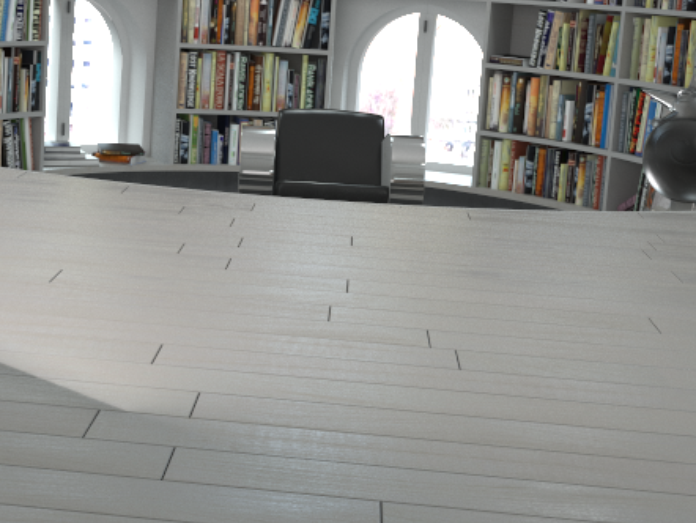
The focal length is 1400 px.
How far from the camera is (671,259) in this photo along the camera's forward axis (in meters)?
3.66

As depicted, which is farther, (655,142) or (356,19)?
(356,19)

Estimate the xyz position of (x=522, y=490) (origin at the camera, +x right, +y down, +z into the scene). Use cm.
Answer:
(23, 30, 192)

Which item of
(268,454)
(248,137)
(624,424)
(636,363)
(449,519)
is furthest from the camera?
(248,137)

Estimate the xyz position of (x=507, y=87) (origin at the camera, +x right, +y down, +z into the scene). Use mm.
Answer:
(914, -1004, 8098)

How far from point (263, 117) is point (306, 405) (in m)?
6.56

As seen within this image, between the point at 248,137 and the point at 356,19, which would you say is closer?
the point at 248,137

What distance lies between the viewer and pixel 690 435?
7.31 feet

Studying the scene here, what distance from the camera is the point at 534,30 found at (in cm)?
828

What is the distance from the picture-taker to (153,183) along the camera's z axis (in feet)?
27.1

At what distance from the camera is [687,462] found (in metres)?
2.10

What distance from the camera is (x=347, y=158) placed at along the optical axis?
661cm

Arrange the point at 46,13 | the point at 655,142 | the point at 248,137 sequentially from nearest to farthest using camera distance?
the point at 655,142
the point at 248,137
the point at 46,13

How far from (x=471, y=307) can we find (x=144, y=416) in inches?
40.9

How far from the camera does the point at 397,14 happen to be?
873 cm

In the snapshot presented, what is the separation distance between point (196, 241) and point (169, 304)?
0.65 meters

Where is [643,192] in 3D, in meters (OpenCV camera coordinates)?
(1.52, -0.36, 7.40)

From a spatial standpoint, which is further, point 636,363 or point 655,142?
point 655,142

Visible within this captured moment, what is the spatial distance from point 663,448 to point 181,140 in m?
6.40

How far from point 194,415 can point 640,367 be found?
0.90 metres

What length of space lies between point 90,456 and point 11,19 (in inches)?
227

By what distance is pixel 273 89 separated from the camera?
8439 millimetres

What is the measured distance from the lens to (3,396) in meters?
2.11
